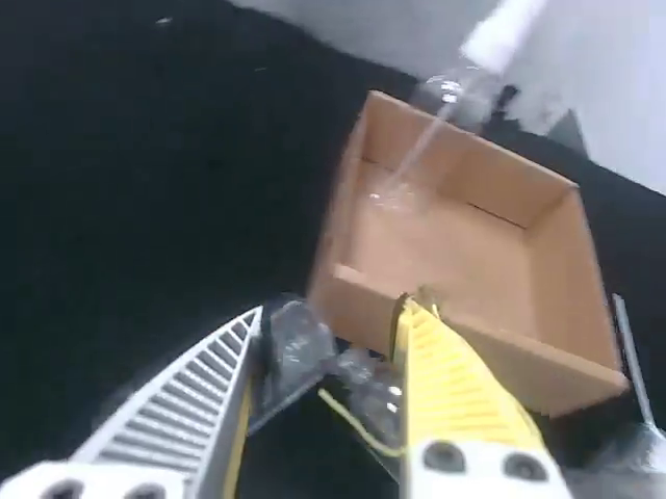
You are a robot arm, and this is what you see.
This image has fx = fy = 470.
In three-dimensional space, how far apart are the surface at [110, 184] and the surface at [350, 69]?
235 mm

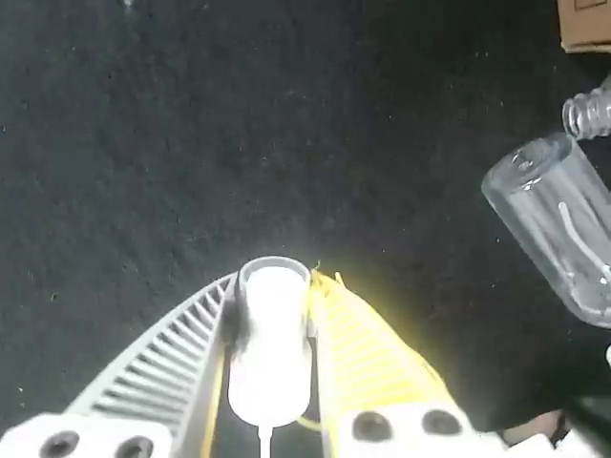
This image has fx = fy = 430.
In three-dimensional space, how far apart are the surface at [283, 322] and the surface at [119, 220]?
162 mm

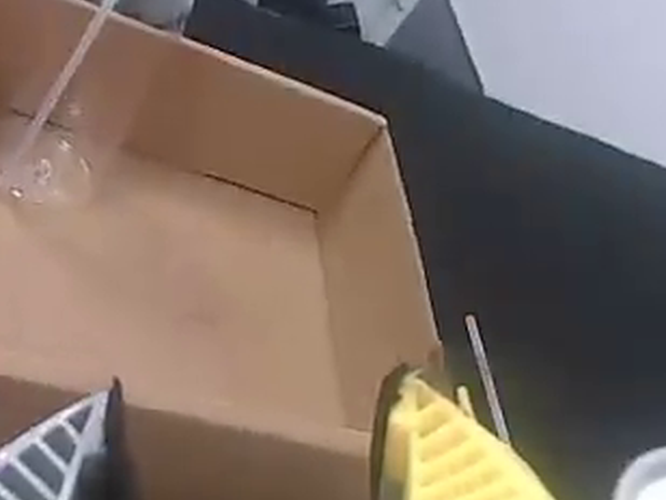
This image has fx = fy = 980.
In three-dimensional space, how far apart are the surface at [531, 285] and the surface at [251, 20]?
175 mm

